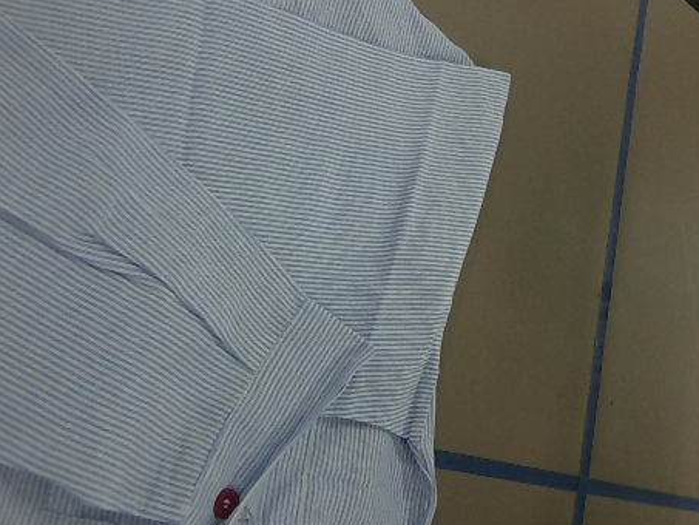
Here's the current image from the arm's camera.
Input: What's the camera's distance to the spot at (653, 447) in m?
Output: 0.522 metres
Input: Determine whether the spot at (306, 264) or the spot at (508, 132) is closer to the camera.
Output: The spot at (306, 264)
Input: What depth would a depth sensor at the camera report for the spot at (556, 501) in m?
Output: 0.457 metres
